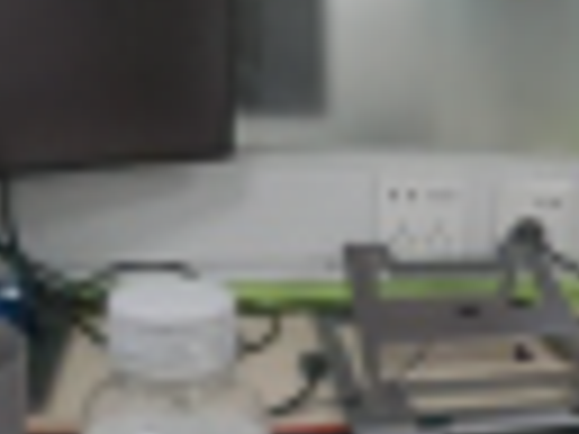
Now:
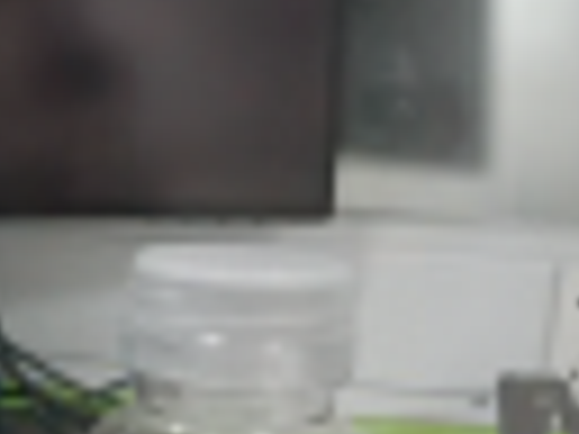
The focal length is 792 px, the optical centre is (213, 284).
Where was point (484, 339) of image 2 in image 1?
[332, 224]
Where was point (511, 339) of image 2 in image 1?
[350, 222]
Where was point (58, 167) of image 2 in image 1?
[62, 138]
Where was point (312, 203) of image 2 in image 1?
[217, 147]
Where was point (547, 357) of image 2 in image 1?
[374, 231]
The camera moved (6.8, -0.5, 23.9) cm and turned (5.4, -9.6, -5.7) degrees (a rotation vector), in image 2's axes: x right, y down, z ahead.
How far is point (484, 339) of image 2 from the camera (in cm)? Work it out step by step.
Same point in image 1: (332, 224)
Lens distortion: too large to triangulate
Depth ~ 43.8 cm
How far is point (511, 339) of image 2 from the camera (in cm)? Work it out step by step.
Same point in image 1: (350, 222)
Lens distortion: too large to triangulate
Depth ~ 43.4 cm
